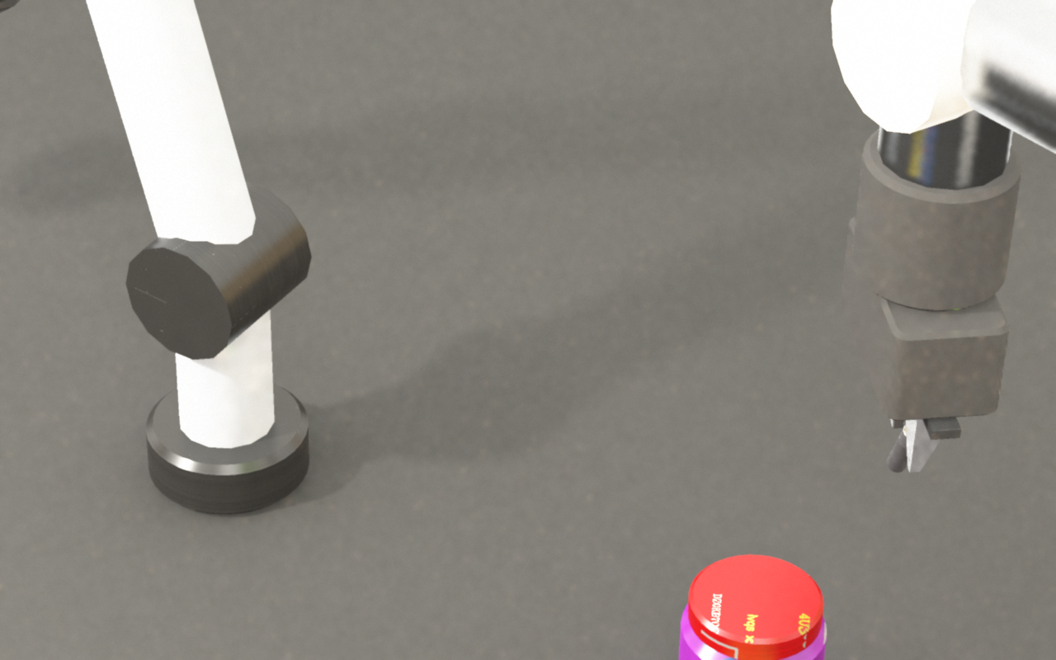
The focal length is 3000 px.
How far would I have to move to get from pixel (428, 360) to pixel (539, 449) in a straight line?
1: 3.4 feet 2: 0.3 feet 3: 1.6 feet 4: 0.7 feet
2
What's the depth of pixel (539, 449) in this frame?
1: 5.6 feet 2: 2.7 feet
1
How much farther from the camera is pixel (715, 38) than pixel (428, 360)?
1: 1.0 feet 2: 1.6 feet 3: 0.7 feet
1
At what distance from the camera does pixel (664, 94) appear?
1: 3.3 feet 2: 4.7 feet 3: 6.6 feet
3
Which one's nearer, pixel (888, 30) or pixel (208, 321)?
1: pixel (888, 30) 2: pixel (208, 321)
1
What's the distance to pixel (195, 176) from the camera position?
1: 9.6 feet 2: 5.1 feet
2
